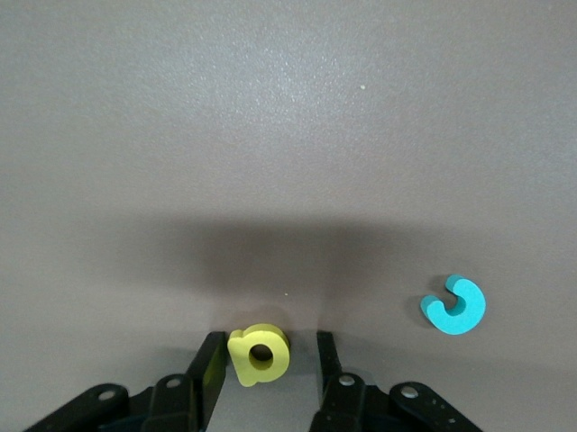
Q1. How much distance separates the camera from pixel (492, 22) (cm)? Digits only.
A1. 13.6

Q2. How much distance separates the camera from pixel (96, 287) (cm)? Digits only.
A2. 15.0

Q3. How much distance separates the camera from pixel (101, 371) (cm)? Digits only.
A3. 15.6

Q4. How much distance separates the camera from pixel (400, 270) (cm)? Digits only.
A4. 15.2

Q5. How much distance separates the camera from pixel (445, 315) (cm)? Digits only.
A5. 14.7

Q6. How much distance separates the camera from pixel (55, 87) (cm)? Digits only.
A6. 13.7

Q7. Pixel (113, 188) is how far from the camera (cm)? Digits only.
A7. 14.4

